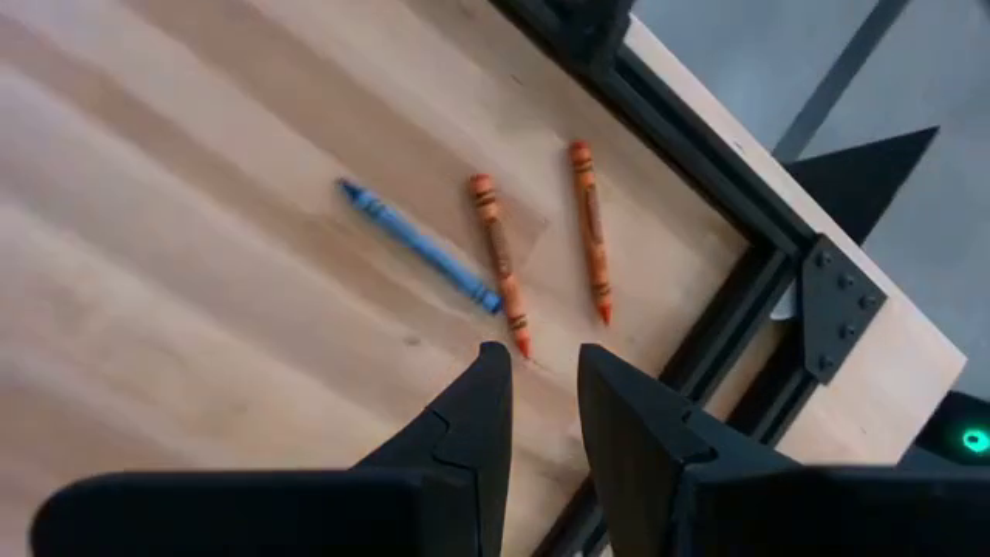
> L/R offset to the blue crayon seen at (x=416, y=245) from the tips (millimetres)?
My estimate is 50 mm left.
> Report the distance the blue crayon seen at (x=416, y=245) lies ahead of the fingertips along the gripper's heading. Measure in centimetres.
The blue crayon seen at (x=416, y=245) is 11.9 cm ahead.
